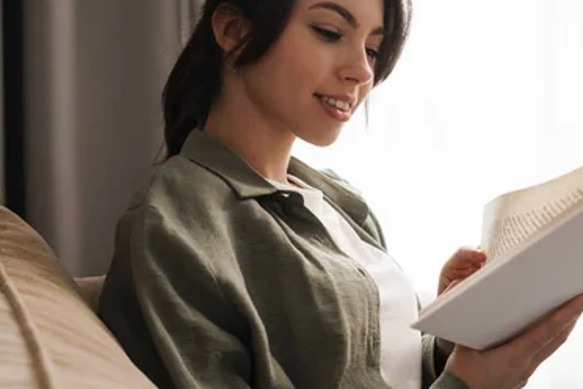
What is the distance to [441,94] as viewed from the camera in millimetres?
1774

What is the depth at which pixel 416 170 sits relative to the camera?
175cm

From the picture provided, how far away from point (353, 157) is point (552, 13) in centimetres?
55

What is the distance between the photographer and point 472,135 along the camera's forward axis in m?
1.80

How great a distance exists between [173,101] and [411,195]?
730 millimetres

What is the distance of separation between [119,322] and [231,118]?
0.92 feet

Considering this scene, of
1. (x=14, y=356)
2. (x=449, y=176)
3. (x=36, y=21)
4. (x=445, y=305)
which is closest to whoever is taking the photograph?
(x=14, y=356)

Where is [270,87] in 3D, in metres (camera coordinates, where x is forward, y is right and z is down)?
(1.02, -0.02, -0.12)

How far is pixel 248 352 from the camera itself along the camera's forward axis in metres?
0.82

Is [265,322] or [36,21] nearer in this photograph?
[265,322]

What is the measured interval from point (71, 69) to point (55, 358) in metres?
0.90

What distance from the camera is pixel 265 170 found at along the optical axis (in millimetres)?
1044

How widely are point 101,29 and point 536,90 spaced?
0.89 meters

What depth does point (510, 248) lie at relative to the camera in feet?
2.41

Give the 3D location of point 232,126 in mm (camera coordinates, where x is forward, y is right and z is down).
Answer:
(1039, -67, -78)

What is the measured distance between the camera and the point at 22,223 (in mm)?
998

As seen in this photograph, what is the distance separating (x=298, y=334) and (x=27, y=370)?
0.36 m

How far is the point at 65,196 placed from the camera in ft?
4.64

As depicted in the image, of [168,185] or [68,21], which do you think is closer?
[168,185]

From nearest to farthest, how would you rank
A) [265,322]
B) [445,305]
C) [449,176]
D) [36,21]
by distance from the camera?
[445,305] < [265,322] < [36,21] < [449,176]

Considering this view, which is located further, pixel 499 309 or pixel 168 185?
pixel 168 185

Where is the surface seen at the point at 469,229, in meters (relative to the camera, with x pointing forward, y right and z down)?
(1.79, 0.36, 0.07)

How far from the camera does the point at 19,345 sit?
59 centimetres
